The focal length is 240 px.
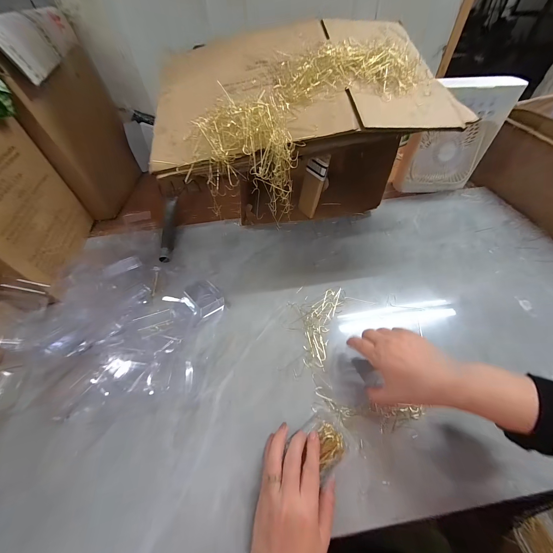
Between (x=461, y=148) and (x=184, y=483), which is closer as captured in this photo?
(x=184, y=483)

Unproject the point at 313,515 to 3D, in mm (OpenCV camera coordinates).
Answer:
(39, 253, 250)

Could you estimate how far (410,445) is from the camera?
1.059 ft

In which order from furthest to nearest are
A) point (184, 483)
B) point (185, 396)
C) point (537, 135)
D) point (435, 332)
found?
point (537, 135) > point (435, 332) > point (185, 396) > point (184, 483)

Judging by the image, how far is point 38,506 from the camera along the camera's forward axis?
30.6cm

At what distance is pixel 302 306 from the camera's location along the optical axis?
459mm

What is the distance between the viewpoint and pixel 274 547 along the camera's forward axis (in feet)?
0.786

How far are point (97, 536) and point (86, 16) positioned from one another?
1080 millimetres

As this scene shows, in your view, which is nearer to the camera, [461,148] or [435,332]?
[435,332]

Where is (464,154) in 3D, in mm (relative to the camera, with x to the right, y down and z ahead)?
(510, -330, 642)

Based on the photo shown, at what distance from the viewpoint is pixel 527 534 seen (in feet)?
1.335

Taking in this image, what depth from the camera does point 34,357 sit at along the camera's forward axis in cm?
41.3

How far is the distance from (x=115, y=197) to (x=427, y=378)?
2.780ft

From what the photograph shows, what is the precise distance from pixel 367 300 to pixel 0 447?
0.620m

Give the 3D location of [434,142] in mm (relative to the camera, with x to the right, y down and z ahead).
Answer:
(411, -349, 614)

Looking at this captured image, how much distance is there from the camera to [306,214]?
62.2 cm

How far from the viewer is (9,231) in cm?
41.8

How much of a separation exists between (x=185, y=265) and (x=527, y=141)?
0.879m

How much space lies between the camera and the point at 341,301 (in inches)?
18.25

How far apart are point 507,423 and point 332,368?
20.4cm

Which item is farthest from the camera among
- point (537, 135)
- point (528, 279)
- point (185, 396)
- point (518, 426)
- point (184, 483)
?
point (537, 135)

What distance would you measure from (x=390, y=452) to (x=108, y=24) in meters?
1.135

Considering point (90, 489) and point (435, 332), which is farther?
point (435, 332)
